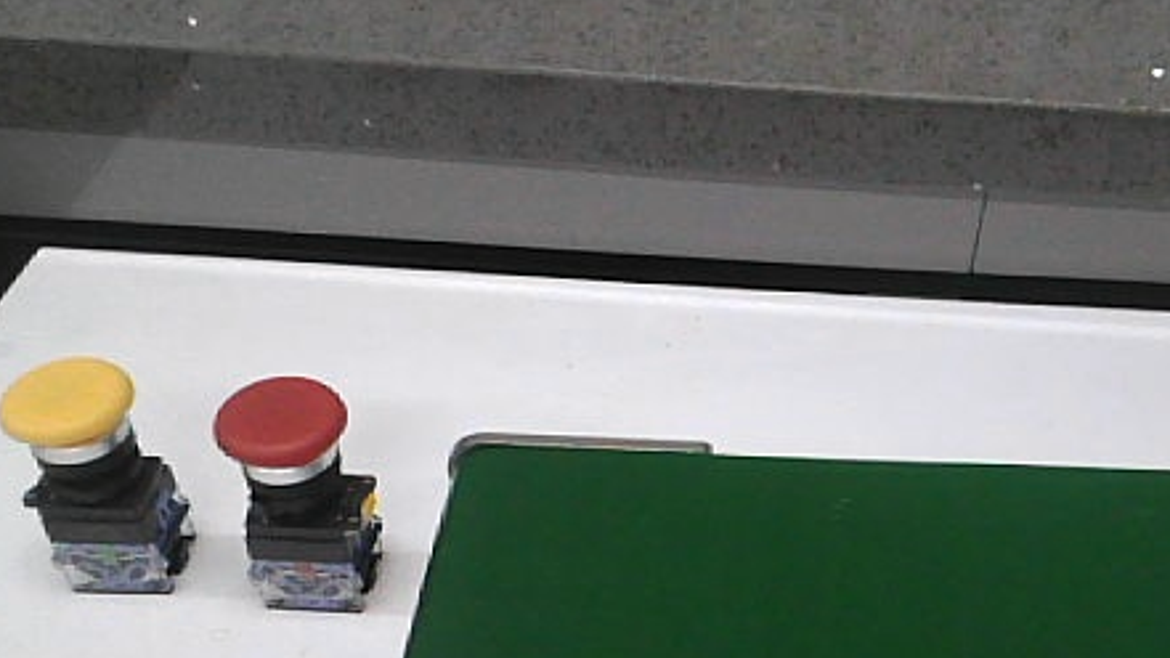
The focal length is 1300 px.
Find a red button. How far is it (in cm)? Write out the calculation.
Position in the image: (279, 423)
Edge pixels: (216, 423), (346, 423)
Size in the image = 346 - 216 = 130 px
True size ≈ 3.8 cm
Distance = focal length · true size / size in the image = 1300 · 3.8 / 130 = 38.0 cm
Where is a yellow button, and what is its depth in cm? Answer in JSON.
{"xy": [72, 399], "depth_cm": 40.0}
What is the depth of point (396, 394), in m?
0.524
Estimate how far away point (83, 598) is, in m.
0.443
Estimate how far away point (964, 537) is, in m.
0.384
